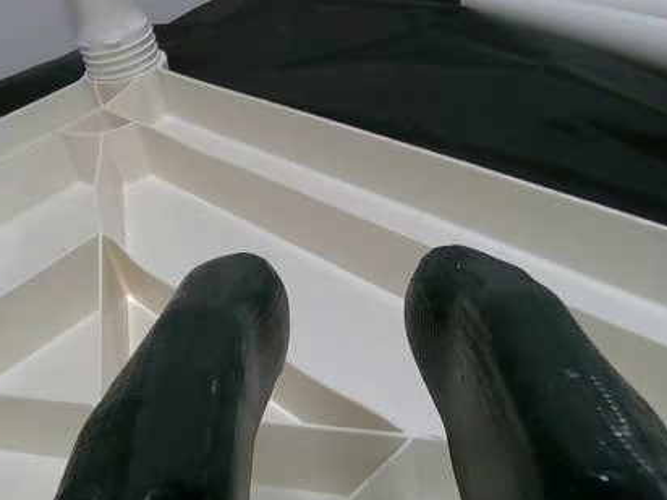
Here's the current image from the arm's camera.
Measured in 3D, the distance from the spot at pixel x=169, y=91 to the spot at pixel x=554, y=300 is 0.330 metres.
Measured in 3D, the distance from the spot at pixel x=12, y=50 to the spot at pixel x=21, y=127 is 0.142 metres.
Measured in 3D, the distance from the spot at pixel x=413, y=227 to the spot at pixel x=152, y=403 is 0.220 metres.
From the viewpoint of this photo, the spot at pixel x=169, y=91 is 0.370 metres away.
